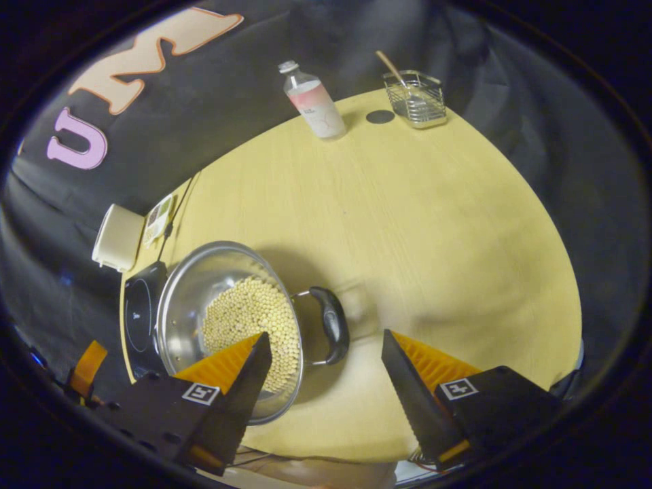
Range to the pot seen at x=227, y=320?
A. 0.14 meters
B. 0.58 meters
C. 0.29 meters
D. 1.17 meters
C
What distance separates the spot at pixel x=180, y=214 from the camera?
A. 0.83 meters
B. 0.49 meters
B
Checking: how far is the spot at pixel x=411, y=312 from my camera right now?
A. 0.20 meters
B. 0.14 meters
A
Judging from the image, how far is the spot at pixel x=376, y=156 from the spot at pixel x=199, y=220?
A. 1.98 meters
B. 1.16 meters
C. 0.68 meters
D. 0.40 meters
D
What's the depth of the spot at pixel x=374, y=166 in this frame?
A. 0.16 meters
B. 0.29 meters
B
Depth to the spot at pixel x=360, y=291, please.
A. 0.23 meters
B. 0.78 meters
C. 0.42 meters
A
